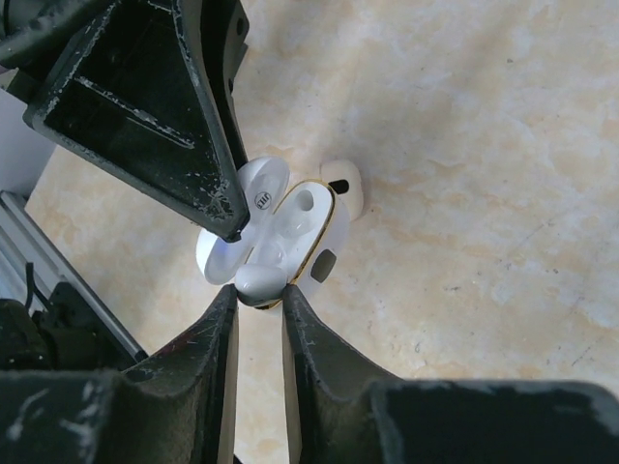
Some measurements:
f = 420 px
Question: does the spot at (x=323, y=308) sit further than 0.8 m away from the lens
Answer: Nope

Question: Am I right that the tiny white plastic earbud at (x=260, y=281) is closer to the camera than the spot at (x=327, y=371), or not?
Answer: Nope

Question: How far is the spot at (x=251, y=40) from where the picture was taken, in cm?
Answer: It's roughly 43.3 cm from the lens.

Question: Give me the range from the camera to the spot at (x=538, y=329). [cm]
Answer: It's about 29.5 cm away.

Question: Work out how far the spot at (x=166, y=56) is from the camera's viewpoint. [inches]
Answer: Maybe 5.9 in.

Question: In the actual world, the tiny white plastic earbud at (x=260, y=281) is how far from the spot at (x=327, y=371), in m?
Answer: Estimated: 0.073 m.

